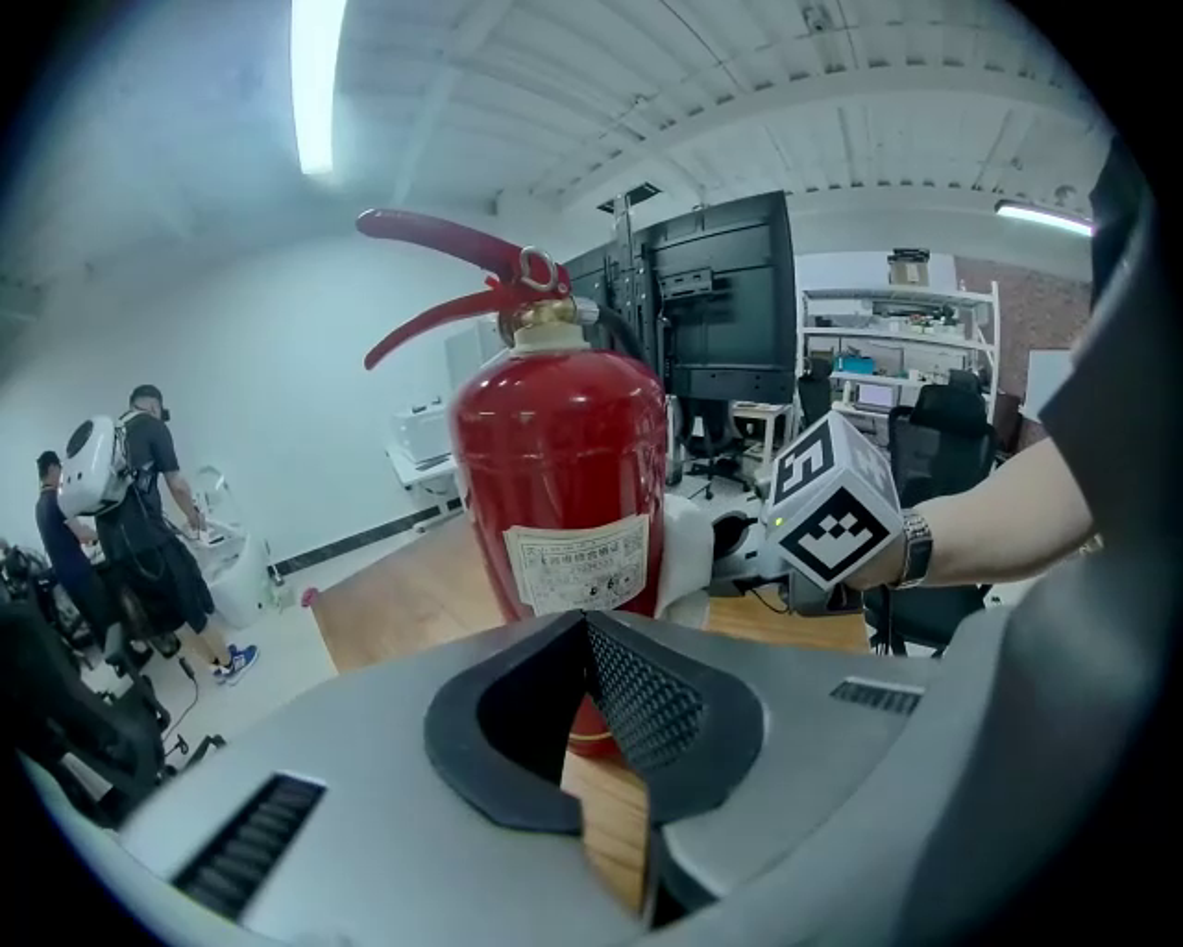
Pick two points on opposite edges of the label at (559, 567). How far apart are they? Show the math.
Physical span ≈ 7.2 cm
Endpoints: (512, 572), (647, 559)
Span in the image = √((647 − 512)² + (572 − 559)²) = 136 px
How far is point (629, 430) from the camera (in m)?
0.12
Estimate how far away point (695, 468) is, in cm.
253.4
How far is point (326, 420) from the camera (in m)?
1.57
